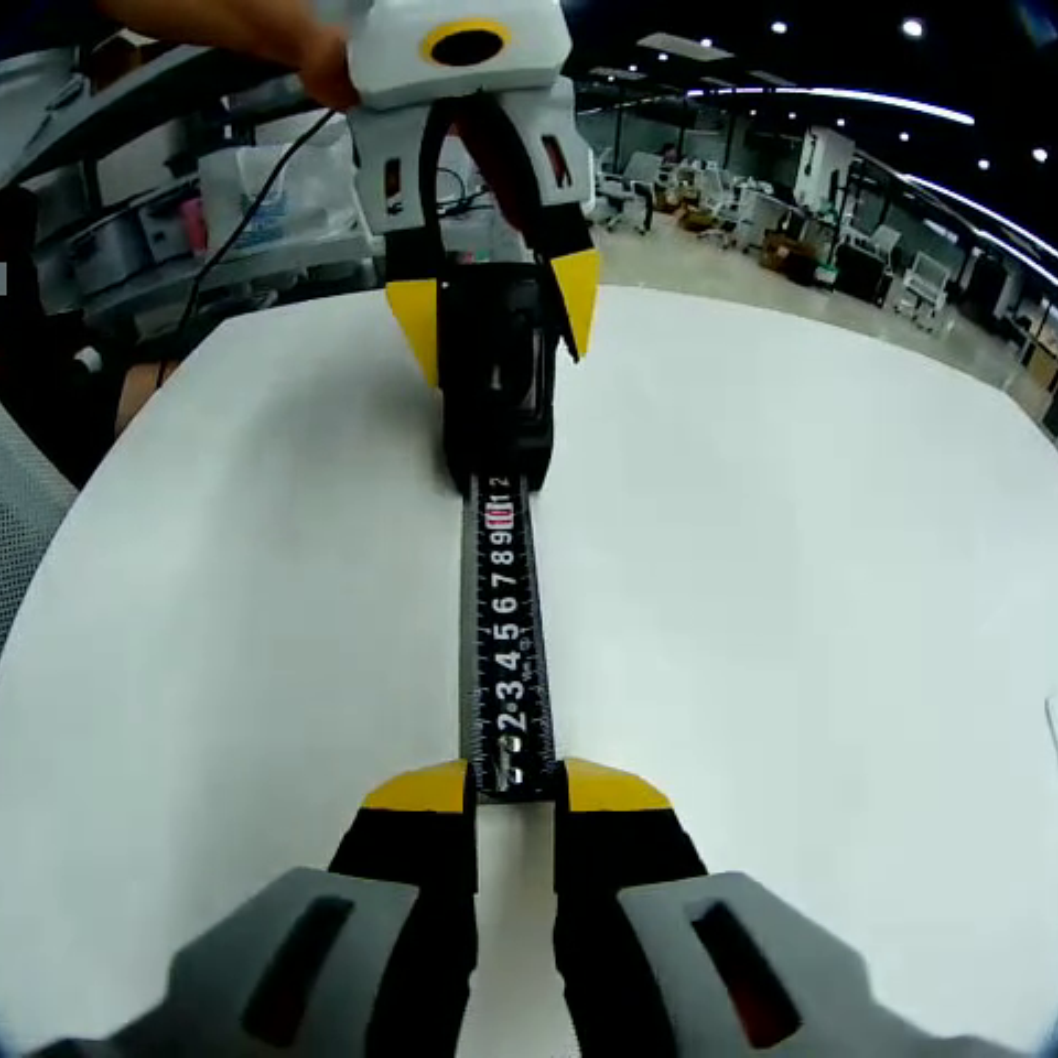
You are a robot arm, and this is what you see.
**How far does the black tape measure lie from the point of view of this shot? Tell me briefly.**
Roughly 13.0cm from the viewpoint.

**Judging by the image, how wide do you think the black tape measure is? Tell me briefly.**
It measures about 2.1cm.

